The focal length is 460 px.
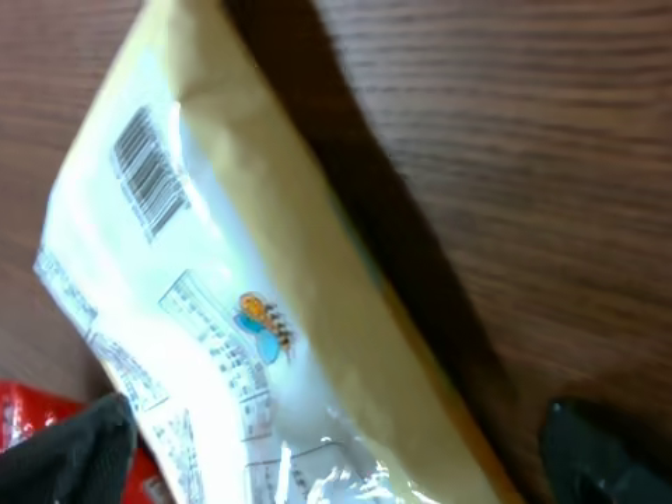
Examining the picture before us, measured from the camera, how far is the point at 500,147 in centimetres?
8.9

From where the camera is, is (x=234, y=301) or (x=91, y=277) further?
(x=91, y=277)

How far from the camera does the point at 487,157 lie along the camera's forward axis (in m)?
0.09

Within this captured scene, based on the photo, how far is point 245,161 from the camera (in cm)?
9.0

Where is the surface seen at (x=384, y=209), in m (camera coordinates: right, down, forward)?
(0.011, -0.010, 0.107)

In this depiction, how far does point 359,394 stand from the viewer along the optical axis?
0.09 meters

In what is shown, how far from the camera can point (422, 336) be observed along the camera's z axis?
10.8 cm

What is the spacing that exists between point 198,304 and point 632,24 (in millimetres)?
98

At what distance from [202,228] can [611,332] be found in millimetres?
83

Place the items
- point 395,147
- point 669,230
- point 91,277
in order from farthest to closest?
1. point 91,277
2. point 395,147
3. point 669,230

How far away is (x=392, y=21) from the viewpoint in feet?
0.32

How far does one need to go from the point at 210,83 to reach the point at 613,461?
10.0 centimetres

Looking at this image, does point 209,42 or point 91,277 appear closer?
point 209,42

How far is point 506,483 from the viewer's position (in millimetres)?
98

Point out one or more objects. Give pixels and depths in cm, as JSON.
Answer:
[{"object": "packet", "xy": [259, 280], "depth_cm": 9.0}, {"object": "barcode", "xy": [149, 177], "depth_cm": 10.0}]

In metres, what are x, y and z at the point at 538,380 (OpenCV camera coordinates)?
(0.043, 0.027, 0.095)

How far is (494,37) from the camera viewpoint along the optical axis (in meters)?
0.09

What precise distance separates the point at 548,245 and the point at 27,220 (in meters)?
0.23
